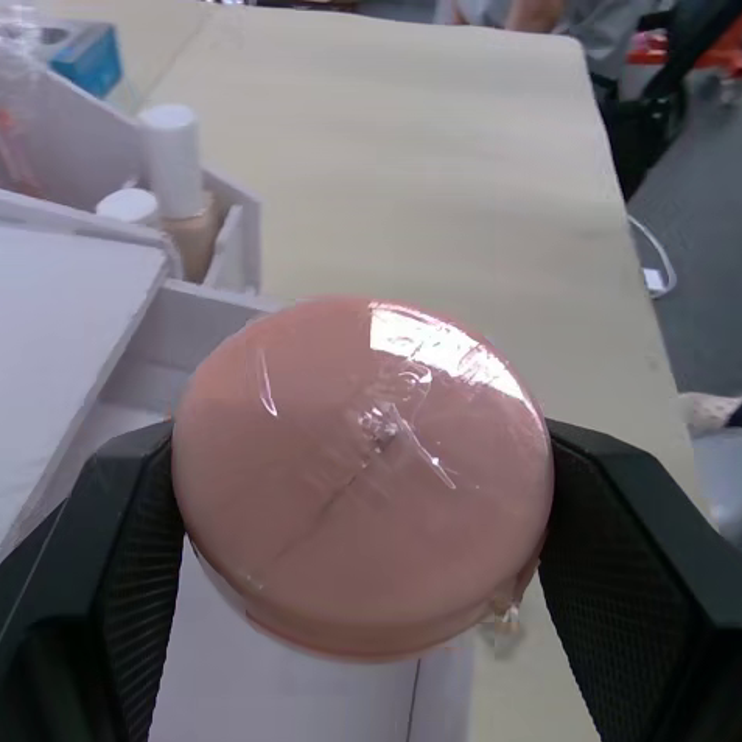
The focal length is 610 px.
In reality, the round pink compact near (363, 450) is 5.3 cm wide.
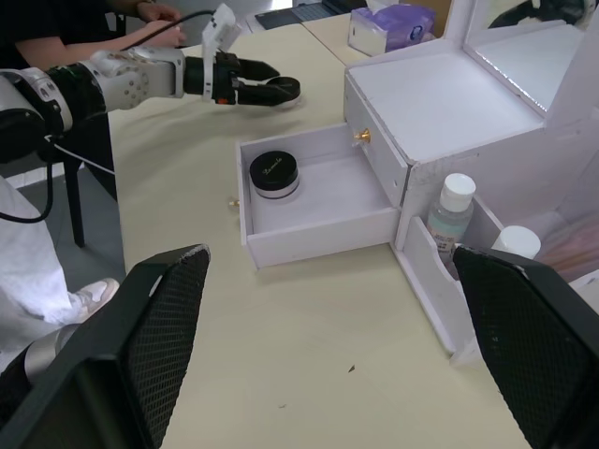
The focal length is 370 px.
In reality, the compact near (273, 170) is 4.8 cm wide.
